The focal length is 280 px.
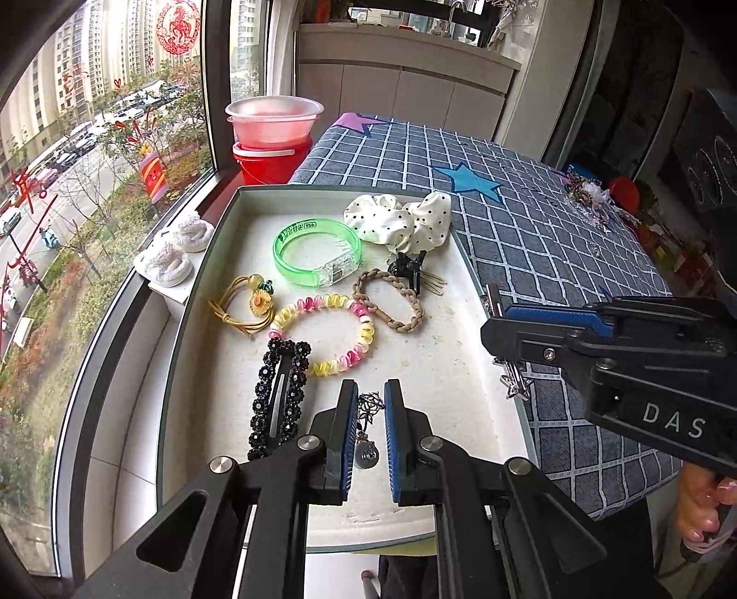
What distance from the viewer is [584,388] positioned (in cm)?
6.9

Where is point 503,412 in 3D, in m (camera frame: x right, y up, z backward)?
(0.087, -0.064, -0.166)

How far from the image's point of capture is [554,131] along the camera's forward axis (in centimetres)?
107.2

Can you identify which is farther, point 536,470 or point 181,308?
point 181,308

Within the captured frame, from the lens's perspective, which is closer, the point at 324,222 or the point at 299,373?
the point at 299,373

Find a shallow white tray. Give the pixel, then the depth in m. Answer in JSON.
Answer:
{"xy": [240, 194], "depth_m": 0.248}

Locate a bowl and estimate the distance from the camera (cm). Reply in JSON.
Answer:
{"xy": [272, 138], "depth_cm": 85.7}

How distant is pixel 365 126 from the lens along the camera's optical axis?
19.84 inches

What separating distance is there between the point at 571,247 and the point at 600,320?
32.7 centimetres

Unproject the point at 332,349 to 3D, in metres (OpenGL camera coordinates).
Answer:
(-0.027, -0.023, -0.192)

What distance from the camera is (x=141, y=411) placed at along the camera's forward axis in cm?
60.5

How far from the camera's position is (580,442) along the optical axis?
6.76 inches

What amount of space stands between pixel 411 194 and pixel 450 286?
112 millimetres

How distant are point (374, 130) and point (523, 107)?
1.15 meters

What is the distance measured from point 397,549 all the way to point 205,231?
2.855ft

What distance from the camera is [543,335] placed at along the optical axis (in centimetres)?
9.8

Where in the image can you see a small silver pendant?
[367,433]

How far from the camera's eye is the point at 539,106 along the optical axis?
972 mm

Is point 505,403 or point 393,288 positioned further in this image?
point 393,288

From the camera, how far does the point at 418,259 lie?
0.23 meters
